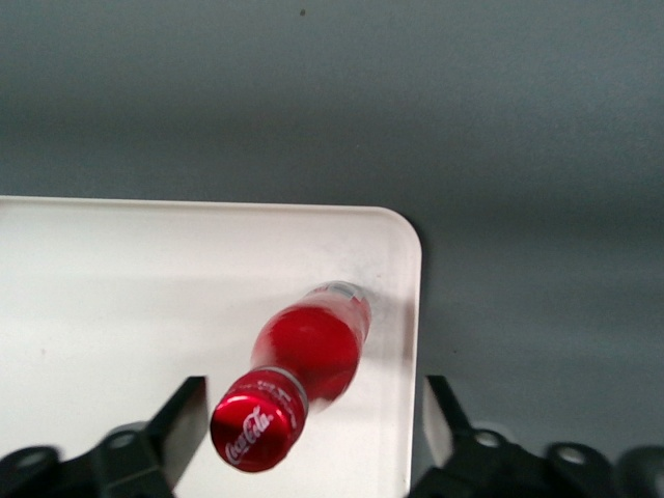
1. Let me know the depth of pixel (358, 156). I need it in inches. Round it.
12in.
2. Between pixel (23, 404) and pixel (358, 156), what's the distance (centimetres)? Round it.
34cm.
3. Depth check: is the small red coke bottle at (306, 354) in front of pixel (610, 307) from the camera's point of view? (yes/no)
Yes.
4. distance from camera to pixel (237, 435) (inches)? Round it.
5in.
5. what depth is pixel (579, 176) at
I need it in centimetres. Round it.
29cm.
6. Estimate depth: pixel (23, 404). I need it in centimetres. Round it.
33cm.
